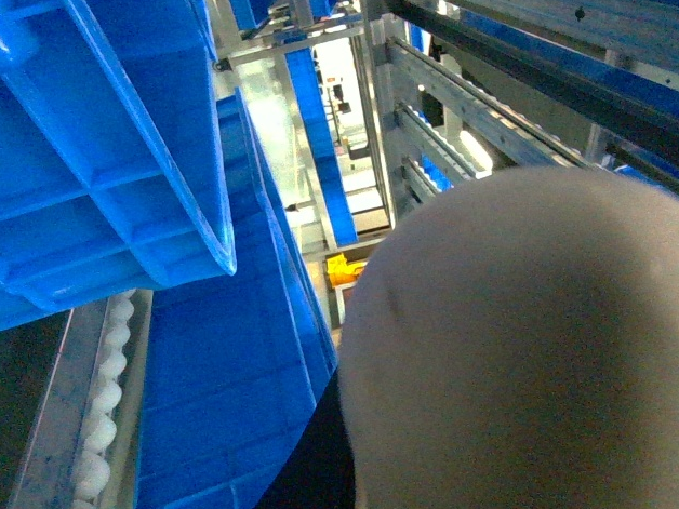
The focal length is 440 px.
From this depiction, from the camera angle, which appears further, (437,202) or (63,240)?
(63,240)

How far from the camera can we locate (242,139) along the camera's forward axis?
2.582 feet

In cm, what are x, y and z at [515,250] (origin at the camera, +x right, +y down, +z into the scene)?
(2.6, -0.1, 6.4)

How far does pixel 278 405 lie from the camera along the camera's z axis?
0.394m

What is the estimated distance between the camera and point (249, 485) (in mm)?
347

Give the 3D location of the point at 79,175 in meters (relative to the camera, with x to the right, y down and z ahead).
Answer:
(-0.077, -0.023, 0.131)

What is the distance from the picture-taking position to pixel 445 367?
6.5 cm

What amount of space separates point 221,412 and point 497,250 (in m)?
0.389

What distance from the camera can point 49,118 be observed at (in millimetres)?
120

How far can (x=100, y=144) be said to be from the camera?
0.441 ft

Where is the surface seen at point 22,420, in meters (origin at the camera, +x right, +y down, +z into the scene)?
(-0.185, 0.097, 0.256)

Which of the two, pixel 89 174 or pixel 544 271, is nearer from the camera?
pixel 544 271

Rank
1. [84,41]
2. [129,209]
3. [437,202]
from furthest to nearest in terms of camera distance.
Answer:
[129,209] → [84,41] → [437,202]

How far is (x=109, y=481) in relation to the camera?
1.122ft

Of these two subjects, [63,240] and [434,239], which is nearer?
[434,239]

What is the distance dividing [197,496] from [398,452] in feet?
1.139

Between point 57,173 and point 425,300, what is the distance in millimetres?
125

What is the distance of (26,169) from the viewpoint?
135 millimetres

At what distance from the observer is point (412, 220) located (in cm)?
8.2

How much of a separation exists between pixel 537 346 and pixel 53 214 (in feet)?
0.514

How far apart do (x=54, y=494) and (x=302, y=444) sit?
28.0cm

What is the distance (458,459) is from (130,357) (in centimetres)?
43.2

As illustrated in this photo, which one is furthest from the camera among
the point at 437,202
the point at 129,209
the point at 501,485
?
the point at 129,209
